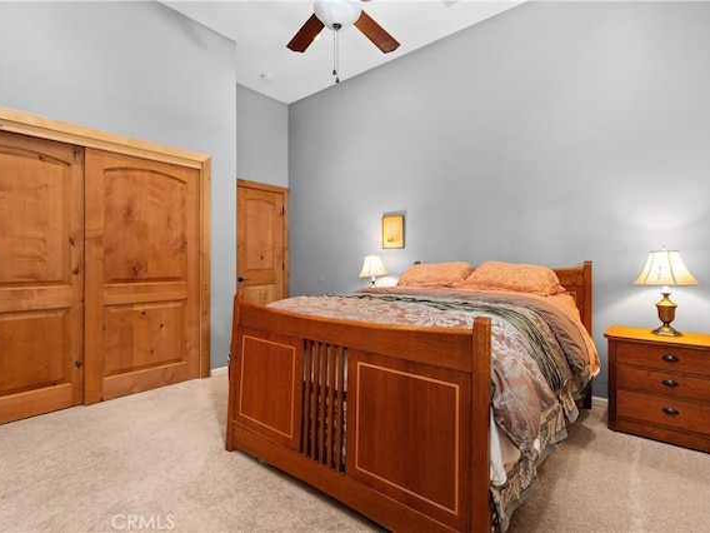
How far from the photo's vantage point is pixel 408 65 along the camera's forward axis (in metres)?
4.01

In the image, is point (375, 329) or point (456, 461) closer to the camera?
point (456, 461)

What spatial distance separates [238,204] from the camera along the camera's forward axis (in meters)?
4.65

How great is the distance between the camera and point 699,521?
1495 millimetres

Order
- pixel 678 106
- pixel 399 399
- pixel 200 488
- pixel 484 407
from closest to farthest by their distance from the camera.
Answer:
pixel 484 407 → pixel 399 399 → pixel 200 488 → pixel 678 106

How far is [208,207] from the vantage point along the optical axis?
3.63 m

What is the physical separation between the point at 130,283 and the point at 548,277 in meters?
3.30

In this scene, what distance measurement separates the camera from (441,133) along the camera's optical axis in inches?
148

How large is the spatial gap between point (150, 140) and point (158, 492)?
2709 millimetres

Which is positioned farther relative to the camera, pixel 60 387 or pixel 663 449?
pixel 60 387

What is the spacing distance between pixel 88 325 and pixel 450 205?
3241 millimetres

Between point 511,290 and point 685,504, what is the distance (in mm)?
1436

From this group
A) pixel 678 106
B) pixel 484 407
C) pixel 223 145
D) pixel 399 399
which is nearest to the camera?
pixel 484 407

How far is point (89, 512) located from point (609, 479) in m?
2.39

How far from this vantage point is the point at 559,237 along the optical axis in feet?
9.89

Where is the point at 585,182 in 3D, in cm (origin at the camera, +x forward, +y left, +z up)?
(289, -181, 66)

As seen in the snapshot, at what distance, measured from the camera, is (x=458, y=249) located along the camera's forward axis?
361 cm

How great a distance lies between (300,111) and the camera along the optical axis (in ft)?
16.9

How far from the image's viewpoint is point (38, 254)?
273 centimetres

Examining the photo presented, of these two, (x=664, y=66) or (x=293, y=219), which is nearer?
(x=664, y=66)

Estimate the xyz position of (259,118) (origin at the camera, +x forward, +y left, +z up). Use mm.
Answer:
(4902, 1223, 1909)

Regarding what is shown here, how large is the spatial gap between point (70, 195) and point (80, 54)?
1053mm

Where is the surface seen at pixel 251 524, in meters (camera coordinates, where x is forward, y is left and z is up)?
(1.55, 0.42, -1.05)
